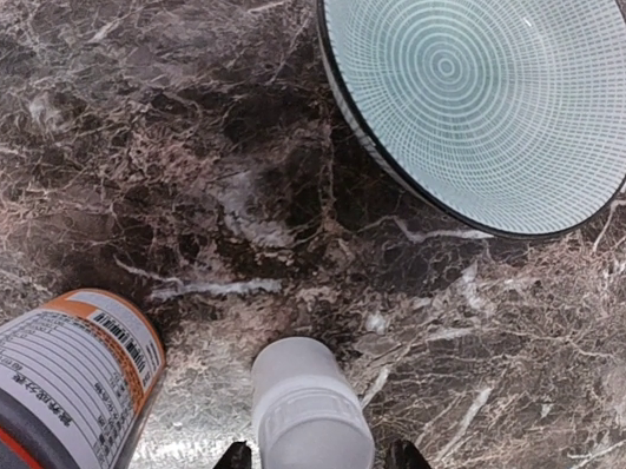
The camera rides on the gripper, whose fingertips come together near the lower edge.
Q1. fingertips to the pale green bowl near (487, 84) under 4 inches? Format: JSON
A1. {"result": false}

